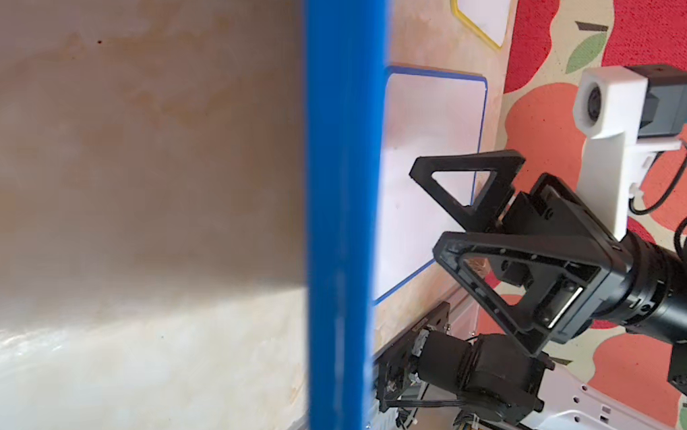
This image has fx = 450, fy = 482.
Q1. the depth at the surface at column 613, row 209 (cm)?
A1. roughly 25.6 cm

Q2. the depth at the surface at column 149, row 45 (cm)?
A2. roughly 20.5 cm

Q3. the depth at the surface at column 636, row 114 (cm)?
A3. roughly 23.5 cm

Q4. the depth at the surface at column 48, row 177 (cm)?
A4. roughly 17.8 cm

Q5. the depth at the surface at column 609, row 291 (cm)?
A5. roughly 23.9 cm

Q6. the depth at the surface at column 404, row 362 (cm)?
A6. roughly 53.4 cm

